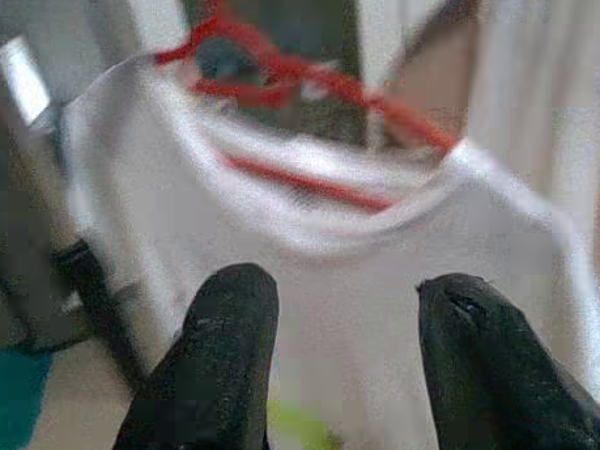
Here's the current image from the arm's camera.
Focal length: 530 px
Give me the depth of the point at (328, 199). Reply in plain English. 29.4 cm.
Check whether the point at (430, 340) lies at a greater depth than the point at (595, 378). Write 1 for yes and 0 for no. 0
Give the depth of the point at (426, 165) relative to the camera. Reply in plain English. About 24.9 cm from the camera.
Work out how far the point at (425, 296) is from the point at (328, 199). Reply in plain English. Straight line: 19.8 cm.
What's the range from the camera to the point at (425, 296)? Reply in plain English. 9.7 cm, roughly.
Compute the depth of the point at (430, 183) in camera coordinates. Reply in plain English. Around 24.9 cm.
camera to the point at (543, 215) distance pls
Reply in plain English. 21.8 cm.
